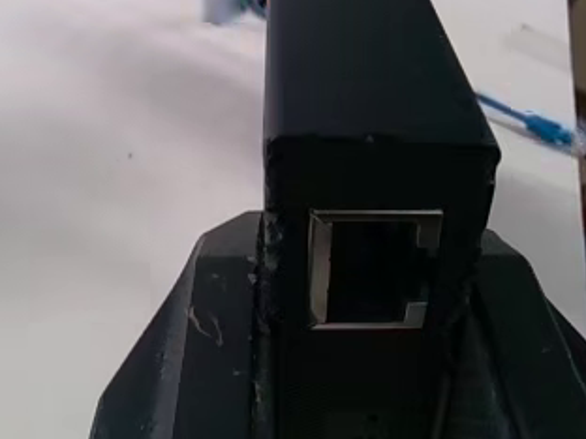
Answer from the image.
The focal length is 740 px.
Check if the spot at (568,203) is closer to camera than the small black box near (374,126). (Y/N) N
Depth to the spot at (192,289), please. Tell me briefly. 0.075 m or so.
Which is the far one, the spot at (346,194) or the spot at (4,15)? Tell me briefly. The spot at (4,15).
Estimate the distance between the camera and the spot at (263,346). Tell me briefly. 0.071 m, roughly.
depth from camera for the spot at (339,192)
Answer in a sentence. It's roughly 0.067 m from the lens.
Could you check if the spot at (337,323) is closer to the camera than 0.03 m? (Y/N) N
